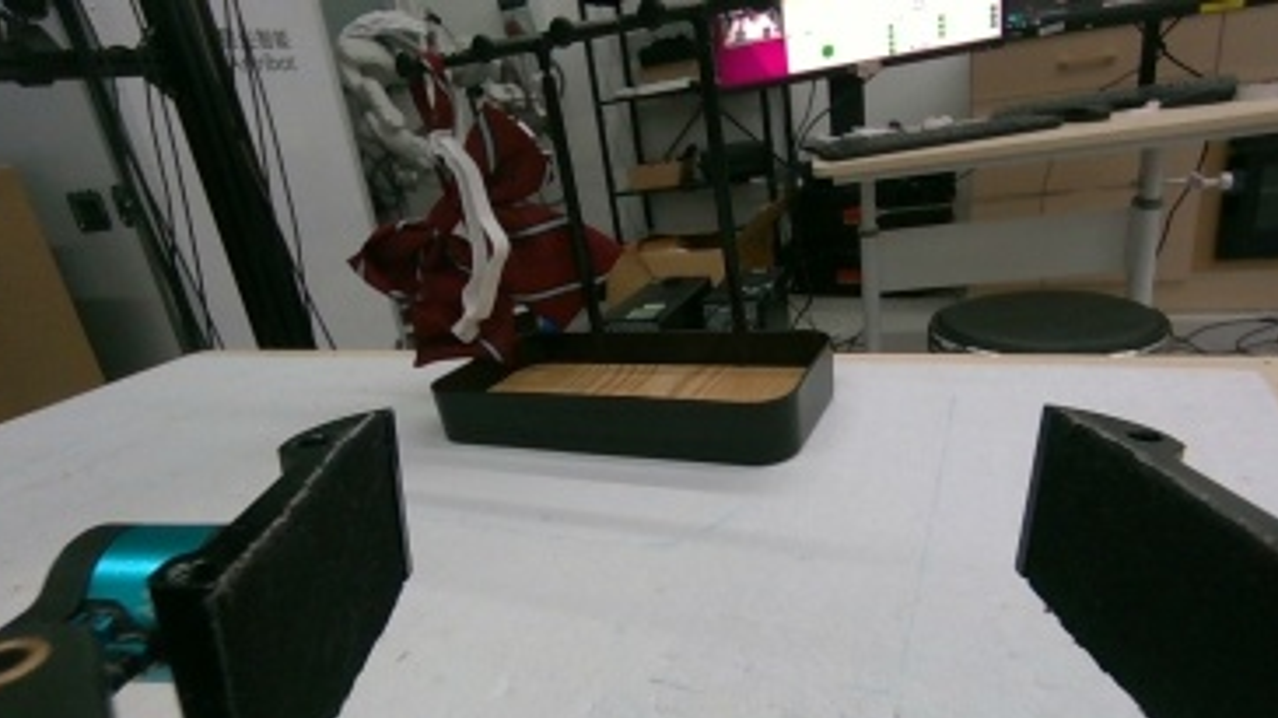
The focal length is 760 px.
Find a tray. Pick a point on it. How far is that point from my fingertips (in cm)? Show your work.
Where the fingertips would meet: at (693, 463), depth ≈ 11.2 cm
Tray: at (730, 376), depth ≈ 40.4 cm
Ahead = object depth − fingertip depth = 40.4 − 11.2 = 29.2 cm
Right of the fingertips ≈ 4.3 cm
Down from the fingertips ≈ -2.9 cm
Straight-line distance = √(ahead² + right² + down²) = √(29.2² + 4.3² + (-2.9)²) = 29.7 cm
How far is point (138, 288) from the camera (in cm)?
200.5
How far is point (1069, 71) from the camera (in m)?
2.058
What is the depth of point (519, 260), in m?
0.428
